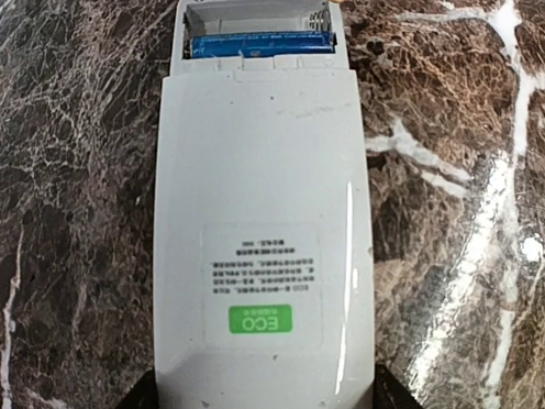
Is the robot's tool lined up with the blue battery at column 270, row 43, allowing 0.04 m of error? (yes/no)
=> No
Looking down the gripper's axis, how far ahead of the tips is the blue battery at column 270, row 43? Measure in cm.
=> That'd be 4.9 cm.
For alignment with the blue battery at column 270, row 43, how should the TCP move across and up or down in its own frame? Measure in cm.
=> Move 0.1 cm to the right and 8.3 cm up.
